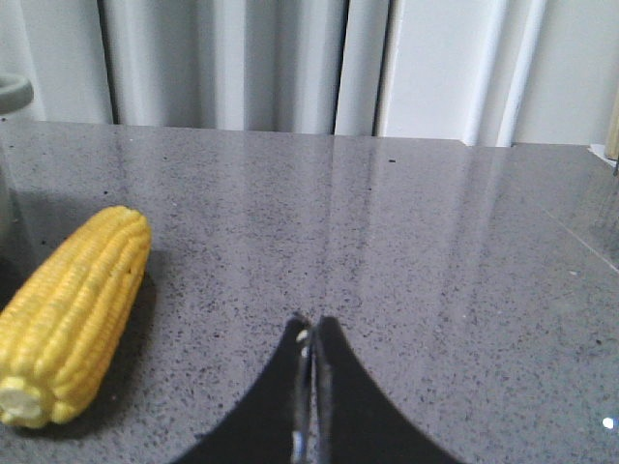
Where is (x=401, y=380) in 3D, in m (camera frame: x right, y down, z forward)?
(0.046, 0.082, 0.246)

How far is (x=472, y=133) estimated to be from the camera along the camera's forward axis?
2.164ft

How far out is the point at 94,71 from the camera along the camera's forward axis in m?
0.61

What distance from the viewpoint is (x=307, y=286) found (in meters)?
0.32

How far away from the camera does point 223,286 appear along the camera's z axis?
0.31m

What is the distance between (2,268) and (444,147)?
520 mm

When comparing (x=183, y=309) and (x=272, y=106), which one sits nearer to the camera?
(x=183, y=309)

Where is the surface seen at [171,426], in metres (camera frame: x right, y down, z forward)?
(-0.063, 0.091, 0.211)

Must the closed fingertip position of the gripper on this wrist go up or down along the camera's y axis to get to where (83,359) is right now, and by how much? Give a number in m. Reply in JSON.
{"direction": "down", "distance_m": 0.025}

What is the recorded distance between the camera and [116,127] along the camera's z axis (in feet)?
2.04

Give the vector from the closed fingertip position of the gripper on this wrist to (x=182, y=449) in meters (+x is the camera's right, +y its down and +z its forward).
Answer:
(-0.056, 0.064, 0.084)

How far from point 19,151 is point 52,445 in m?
0.41

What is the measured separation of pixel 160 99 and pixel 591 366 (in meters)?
0.57

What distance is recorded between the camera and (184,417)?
216 millimetres

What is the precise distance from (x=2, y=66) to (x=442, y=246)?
585mm

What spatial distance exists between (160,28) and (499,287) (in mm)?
513

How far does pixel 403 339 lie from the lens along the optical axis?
0.901 ft

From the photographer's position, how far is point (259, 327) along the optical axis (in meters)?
0.28

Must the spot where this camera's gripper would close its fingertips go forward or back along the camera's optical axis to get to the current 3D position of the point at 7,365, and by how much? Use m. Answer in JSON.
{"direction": "forward", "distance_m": 0.066}

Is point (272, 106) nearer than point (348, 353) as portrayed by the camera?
No

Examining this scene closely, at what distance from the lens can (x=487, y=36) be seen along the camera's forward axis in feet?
2.03

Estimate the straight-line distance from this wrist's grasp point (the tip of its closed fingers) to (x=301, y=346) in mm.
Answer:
23

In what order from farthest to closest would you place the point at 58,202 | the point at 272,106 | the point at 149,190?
the point at 272,106, the point at 149,190, the point at 58,202

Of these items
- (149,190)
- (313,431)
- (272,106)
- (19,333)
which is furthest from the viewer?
(272,106)

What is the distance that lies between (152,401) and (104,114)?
1.701 ft

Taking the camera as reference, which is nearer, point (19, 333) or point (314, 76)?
point (19, 333)

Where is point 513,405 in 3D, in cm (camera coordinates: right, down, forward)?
(9.9, 9.1, 23.6)
